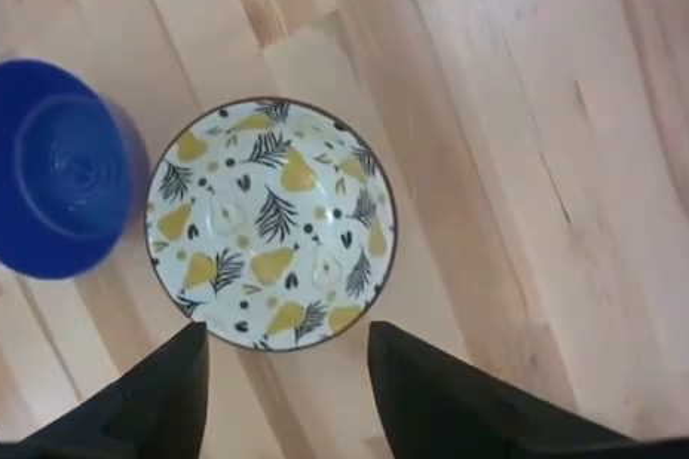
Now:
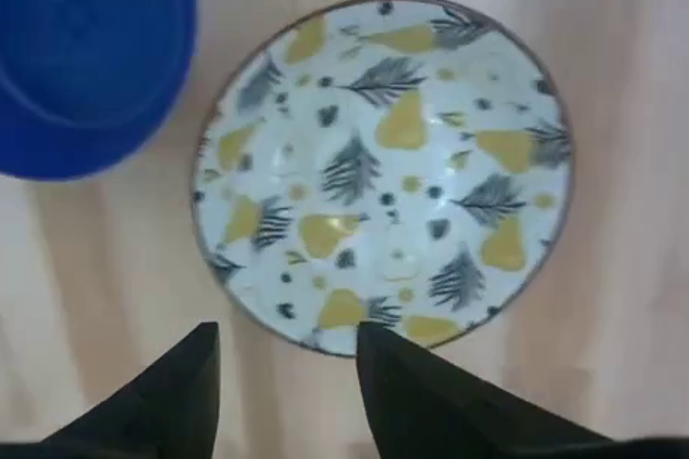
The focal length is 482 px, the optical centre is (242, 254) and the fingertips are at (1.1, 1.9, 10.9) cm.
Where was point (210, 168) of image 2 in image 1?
[158, 241]
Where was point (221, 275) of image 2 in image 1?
[186, 311]
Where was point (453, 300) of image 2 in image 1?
[357, 289]
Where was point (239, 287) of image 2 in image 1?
[201, 317]
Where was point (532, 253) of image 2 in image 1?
[388, 238]
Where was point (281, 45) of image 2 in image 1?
[171, 154]
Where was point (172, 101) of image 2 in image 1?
[129, 206]
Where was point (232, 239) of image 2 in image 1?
[192, 285]
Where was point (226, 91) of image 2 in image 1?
[149, 191]
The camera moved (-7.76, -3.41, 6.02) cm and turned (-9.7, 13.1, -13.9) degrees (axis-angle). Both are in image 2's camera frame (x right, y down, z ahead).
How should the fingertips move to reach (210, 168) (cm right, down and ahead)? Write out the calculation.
Match in image 1: (158, 241)
Lens distortion: small
Corrected for the turn = (158, 241) rotated by (9.7, -13.1, 13.9) degrees = (52, 119)
Parallax in x = 52 − 210 = -158 px
Pixels from centre = 52 − 242 = -190 px
Depth = (focal length × move right − pixels from centre × move ahead) ÷ parallax = (482 × (-7.76) − (-190) × 6.02) ÷ (-158) = (-3740.32 − (-1143.8)) ÷ (-158) = -2596.52 ÷ (-158) = 16.4 cm
Right of the camera = (x − centre x) × depth ÷ focal length = (210 − 242) × 16.4 ÷ 482 = -1.1 cm
Down from the camera = (y − centre y) × depth ÷ focal length = (168 − 254) × 16.4 ÷ 482 = -2.9 cm
Offset = (right, down, depth) − fingertips = (-1.1, -2.9, 16.4) − (1.1, 1.9, 10.9) = (-2.2, -4.8, 5.5) cm
Would closing now pinch that exact spot? no
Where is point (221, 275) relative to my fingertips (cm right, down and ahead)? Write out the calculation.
Match in image 1: (186, 311)
Lens distortion: small
Corrected for the turn = (186, 311) rotated by (9.7, -13.1, 13.9) degrees = (68, 201)
Parallax in x = 68 − 221 = -153 px
Pixels from centre = 68 − 242 = -174 px
Depth = (focal length × move right − pixels from centre × move ahead) ÷ parallax = (482 × (-7.76) − (-174) × 6.02) ÷ (-153) = (-3740.32 − (-1047.48)) ÷ (-153) = -2692.84 ÷ (-153) = 17.6 cm
Right of the camera = (x − centre x) × depth ÷ focal length = (221 − 242) × 17.6 ÷ 482 = -0.8 cm
Down from the camera = (y − centre y) × depth ÷ focal length = (275 − 254) × 17.6 ÷ 482 = 0.8 cm
Offset = (right, down, depth) − fingertips = (-0.8, 0.8, 17.6) − (1.1, 1.9, 10.9) = (-1.9, -1.1, 6.7) cm
Would closing now pinch that exact spot? no
